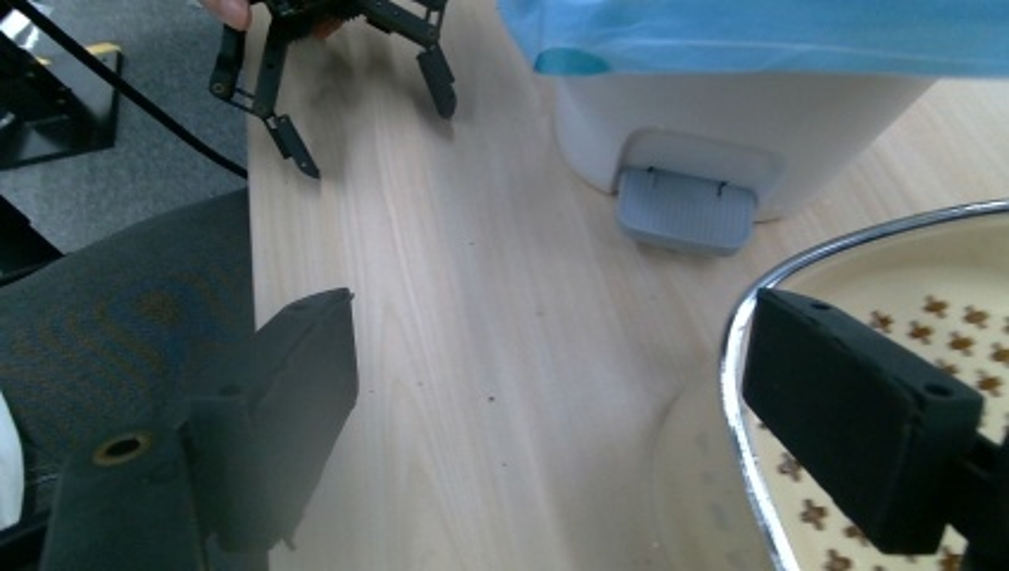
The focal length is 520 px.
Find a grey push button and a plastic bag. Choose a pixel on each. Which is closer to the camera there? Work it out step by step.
Grey push button: at (684, 212), depth ≈ 26.2 cm
Plastic bag: at (579, 36), depth ≈ 14.4 cm
Compare the depths: 14.4 < 26.2
Answer: plastic bag
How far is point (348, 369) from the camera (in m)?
0.097
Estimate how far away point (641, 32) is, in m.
0.142
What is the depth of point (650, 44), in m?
0.143
